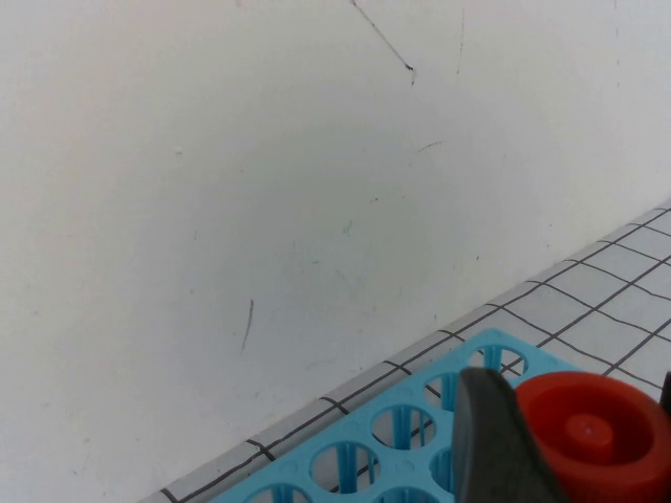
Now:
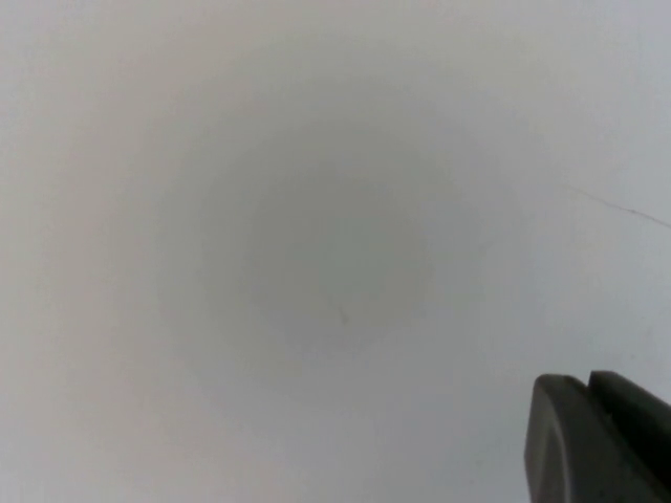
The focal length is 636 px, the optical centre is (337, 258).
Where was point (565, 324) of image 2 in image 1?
[208, 153]
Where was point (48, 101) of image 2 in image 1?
out of view
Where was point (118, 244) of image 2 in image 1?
out of view
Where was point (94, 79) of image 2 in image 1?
out of view
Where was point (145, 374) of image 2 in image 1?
out of view
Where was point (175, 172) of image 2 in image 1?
out of view
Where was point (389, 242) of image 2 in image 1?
out of view
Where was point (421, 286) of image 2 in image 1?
out of view
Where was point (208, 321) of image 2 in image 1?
out of view
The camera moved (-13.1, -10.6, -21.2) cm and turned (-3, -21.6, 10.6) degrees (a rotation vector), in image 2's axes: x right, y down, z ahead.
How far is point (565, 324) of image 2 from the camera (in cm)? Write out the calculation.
Same point in image 1: (208, 153)
Lens distortion: small
Corrected for the turn = (208, 153) rotated by (3, 21.6, -10.6) degrees = (429, 123)
Disparity in y = 123 - 324 = -201 px
Pixels from centre = 123 - 258 = -135 px
Depth = (focal length · move down - pixels from centre · move ahead) / disparity = (636 · (-10.6) - (-135) · (-21.2)) / (-201) = (-6741.6 - 2862) / (-201) = -9603.6 / (-201) = 47.8 cm
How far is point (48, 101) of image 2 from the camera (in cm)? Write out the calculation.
Same point in image 1: out of view, so can't triangulate
Estimated depth ≈ 35.7 cm
